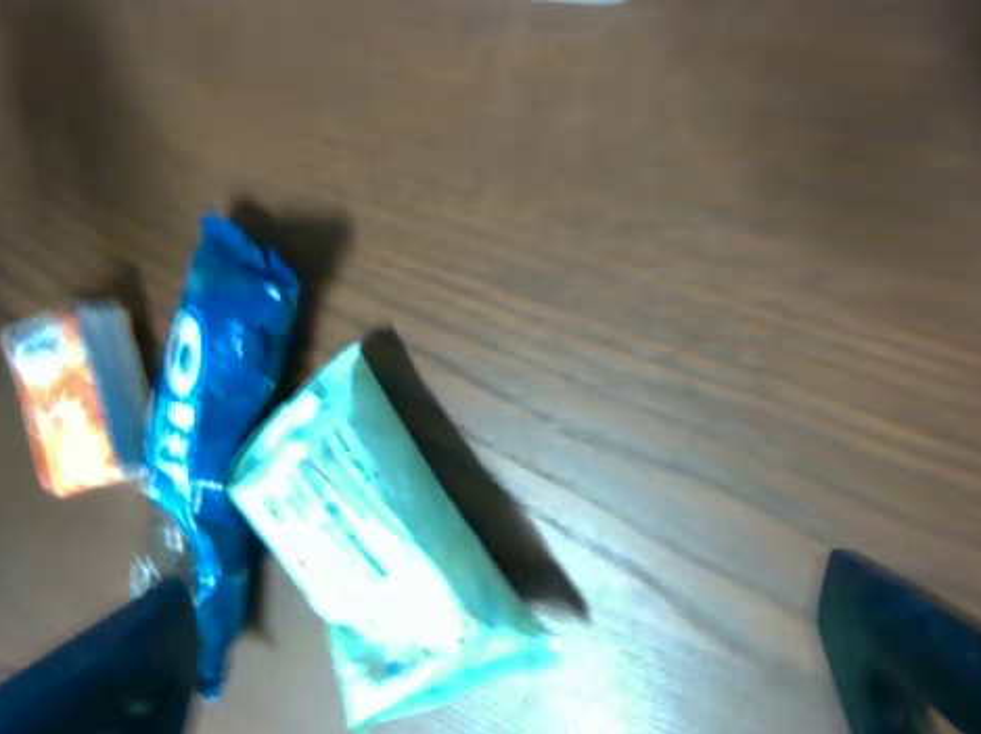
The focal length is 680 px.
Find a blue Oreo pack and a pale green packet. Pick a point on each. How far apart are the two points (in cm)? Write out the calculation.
Blue Oreo pack: at (239, 295), depth: about 24.0 cm
Pale green packet: at (337, 492), depth: about 22.1 cm
Difference across the image: about 7.7 cm
Depth difference = 24.0 - 22.1 = 1.9 cm
Straight-line distance = sqrt(difference across the image^2 + depth difference^2) = sqrt(7.7^2 + 1.9^2) = 7.9 cm
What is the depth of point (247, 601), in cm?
29.0
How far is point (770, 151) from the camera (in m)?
0.192
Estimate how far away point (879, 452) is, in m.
0.190
